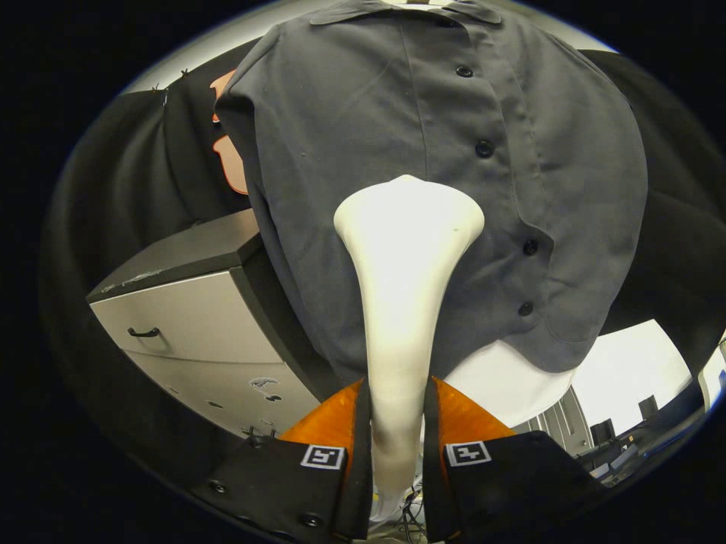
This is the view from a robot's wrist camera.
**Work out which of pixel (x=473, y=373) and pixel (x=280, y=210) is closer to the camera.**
pixel (x=280, y=210)

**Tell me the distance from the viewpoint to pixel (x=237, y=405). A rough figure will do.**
approx. 41 centimeters

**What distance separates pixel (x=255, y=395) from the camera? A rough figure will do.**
approx. 37 centimeters

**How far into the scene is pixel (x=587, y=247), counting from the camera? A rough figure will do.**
approx. 18 centimeters

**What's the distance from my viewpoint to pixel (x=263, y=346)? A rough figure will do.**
approx. 27 centimeters

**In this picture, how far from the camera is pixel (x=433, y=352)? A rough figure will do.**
approx. 24 centimeters

